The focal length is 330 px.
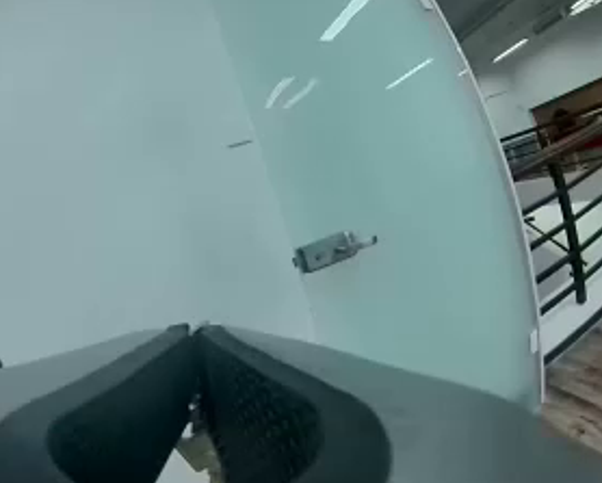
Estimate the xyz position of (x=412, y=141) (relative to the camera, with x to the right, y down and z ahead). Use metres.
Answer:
(0.368, -0.303, 1.050)

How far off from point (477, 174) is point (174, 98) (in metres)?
1.066

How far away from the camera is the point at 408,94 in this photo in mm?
1048

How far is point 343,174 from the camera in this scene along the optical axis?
968 millimetres

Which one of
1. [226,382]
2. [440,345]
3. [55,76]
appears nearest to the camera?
[226,382]

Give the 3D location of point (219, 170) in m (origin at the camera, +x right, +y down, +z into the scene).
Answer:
(-0.235, -0.209, 0.935)

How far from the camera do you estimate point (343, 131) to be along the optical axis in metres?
0.967

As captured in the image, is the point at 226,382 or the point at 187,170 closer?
the point at 226,382

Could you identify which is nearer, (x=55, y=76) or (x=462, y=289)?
(x=55, y=76)

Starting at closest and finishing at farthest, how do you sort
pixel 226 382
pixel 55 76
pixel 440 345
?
pixel 226 382, pixel 55 76, pixel 440 345

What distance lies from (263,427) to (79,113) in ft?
3.612

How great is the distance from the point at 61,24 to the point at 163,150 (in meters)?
0.660

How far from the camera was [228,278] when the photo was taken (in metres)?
0.941

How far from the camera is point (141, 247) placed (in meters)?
0.886

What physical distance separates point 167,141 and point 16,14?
0.870 metres

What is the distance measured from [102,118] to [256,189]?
0.548 metres

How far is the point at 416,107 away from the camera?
1.058 meters

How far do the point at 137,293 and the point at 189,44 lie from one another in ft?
2.740

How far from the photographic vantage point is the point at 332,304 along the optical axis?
978mm

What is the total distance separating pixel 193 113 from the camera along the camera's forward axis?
36.19 inches

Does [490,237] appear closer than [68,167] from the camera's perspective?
No

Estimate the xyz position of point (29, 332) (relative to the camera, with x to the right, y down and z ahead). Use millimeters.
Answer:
(-816, 342, 811)

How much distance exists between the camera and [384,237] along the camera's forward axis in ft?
3.347
